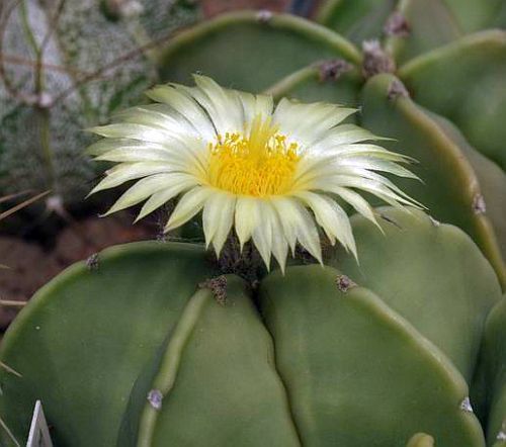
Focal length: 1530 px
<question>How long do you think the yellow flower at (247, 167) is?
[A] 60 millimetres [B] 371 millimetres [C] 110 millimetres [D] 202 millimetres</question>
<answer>A</answer>
